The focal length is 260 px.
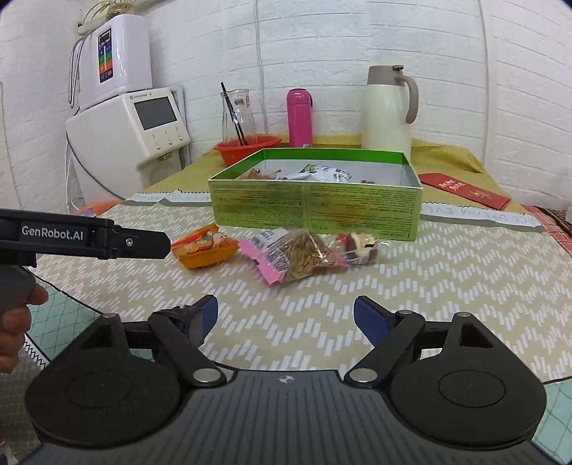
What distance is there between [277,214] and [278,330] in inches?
6.80

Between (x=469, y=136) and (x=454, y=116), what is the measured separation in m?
0.075

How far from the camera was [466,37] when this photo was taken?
459 millimetres

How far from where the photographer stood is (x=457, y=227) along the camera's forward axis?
328mm

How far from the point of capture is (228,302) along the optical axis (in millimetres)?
241

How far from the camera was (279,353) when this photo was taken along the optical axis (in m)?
0.187

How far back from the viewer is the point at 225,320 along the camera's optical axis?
0.722 ft

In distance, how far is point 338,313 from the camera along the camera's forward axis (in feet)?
0.716

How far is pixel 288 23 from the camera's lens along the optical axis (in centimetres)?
59.5

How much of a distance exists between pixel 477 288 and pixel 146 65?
99.5 cm

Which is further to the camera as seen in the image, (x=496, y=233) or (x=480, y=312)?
(x=496, y=233)

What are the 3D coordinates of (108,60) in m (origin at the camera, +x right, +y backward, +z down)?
(-0.557, -0.559, -0.536)

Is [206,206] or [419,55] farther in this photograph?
[419,55]

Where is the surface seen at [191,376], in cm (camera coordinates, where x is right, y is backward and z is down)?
(-2.3, -5.4, 3.4)

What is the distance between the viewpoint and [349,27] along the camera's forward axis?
0.560 meters

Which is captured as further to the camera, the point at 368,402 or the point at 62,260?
the point at 62,260

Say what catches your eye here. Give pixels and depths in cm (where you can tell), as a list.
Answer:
- small clear candy packet [359, 247]
- green box [314, 200]: 32.0 cm
- pink-edged seed bag [296, 259]: 25.1 cm

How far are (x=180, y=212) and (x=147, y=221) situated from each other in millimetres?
61
